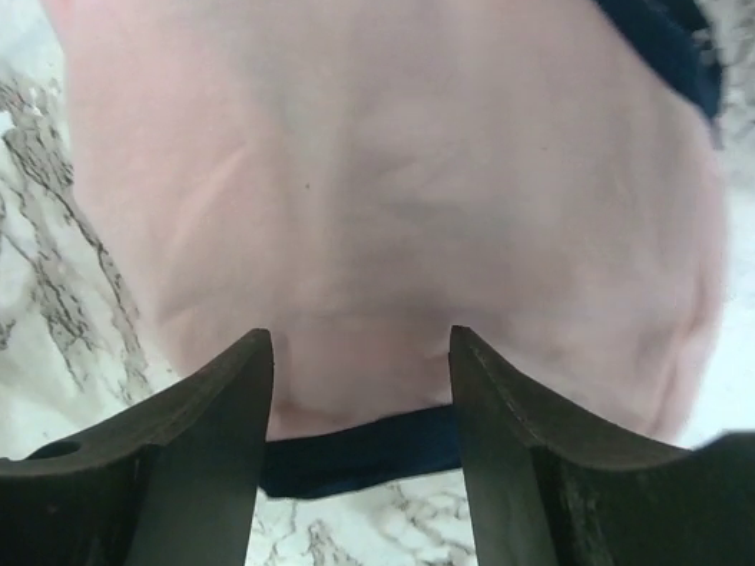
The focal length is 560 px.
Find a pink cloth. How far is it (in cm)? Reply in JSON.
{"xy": [364, 136], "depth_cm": 14.2}
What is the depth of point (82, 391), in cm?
18.4
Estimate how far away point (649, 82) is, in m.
0.134
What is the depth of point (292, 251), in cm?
15.4
